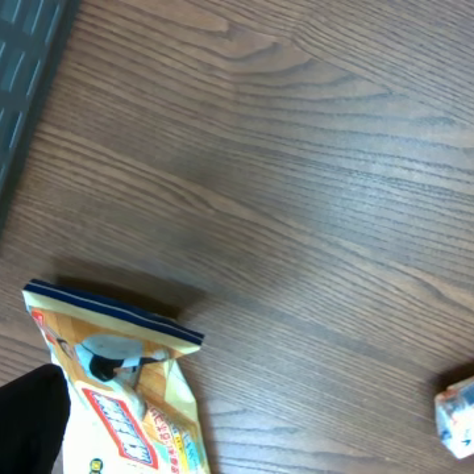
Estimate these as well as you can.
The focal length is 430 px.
Sideways, where's the snack packet seen at (473, 403) compared to the fingertips, in inches? Answer in JSON. Positive means right.
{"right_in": 5.9}
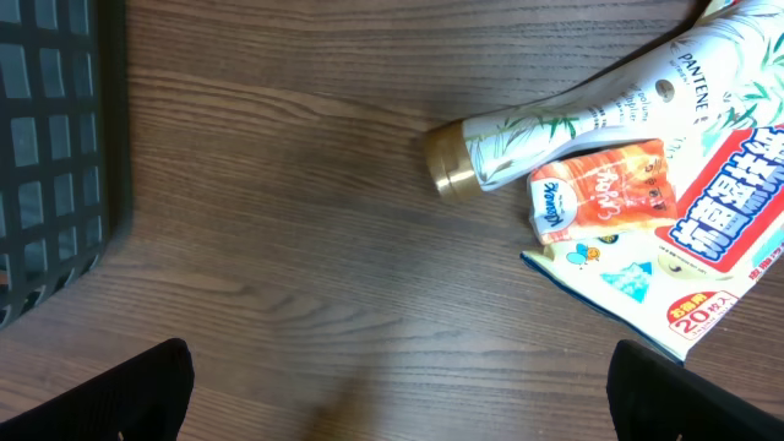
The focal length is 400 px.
Sideways, where's the Pantene tube compared to the fingertips, in inches? Answer in JSON. Count right as positive.
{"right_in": 5.3}
